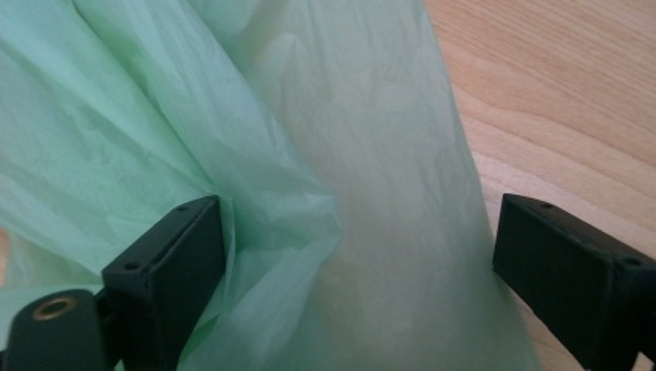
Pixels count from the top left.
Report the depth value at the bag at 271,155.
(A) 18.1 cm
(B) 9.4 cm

(B)

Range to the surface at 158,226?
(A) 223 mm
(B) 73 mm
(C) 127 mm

(B)

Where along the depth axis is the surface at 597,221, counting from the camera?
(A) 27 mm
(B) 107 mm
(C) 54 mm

(B)

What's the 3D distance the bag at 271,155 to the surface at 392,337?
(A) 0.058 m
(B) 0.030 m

(A)

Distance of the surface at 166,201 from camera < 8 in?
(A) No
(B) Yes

(B)

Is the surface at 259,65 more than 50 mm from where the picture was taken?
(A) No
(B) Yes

(B)

